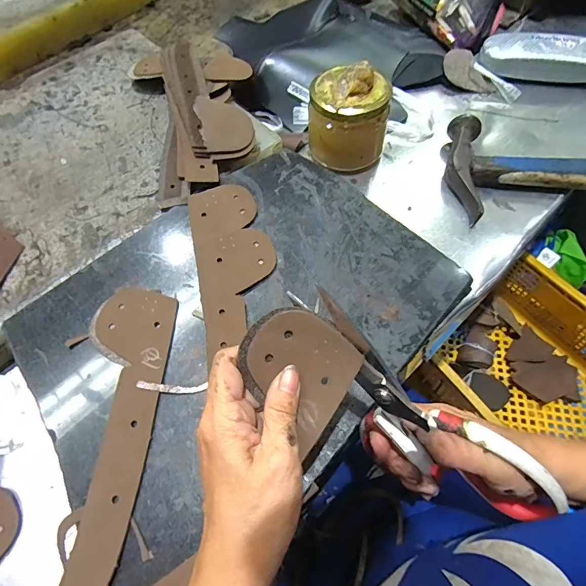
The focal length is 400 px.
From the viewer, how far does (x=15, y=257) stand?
0.364 metres

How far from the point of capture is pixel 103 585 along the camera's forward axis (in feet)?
0.813

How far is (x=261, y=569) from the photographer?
7.53 inches

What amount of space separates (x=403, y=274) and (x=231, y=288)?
0.151m

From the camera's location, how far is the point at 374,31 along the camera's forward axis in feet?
1.832

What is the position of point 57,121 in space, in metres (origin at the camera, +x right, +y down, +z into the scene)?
(-0.269, -0.196, 0.452)

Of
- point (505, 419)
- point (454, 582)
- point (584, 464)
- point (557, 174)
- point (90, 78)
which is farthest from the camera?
point (505, 419)

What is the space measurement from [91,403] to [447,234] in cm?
35.8

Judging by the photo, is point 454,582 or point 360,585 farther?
point 360,585

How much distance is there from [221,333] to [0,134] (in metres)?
0.365

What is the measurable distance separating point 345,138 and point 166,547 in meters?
0.392

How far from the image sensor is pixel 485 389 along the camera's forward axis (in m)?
0.917

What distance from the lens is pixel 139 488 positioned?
0.274 meters

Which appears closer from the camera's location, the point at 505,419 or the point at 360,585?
the point at 360,585

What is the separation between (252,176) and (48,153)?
22.9 centimetres

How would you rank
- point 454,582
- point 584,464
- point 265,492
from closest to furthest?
point 265,492 → point 454,582 → point 584,464

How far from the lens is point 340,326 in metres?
0.226

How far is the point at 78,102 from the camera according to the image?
1.530 feet

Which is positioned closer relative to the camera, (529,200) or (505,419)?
(529,200)

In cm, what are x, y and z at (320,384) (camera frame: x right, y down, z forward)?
(1.6, 5.4, 23.3)

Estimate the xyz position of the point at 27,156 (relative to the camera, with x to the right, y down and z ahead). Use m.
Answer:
(-0.287, -0.147, 0.427)

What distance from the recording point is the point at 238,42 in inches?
23.34

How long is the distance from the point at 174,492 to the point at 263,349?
0.134 metres
